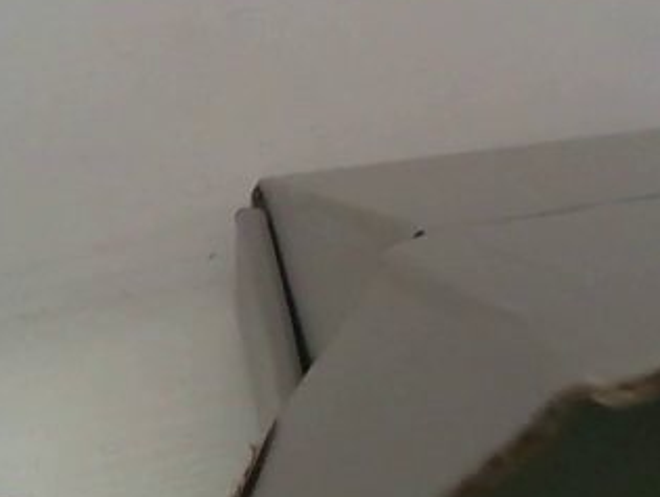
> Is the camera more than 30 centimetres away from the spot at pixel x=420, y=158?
no
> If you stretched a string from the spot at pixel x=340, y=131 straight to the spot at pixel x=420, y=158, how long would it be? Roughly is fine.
2 centimetres
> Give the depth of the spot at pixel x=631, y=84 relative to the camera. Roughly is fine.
24 centimetres
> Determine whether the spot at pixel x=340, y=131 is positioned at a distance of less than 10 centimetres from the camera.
no
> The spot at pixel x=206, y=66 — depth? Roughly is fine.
21 centimetres
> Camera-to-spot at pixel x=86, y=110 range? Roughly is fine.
21 centimetres
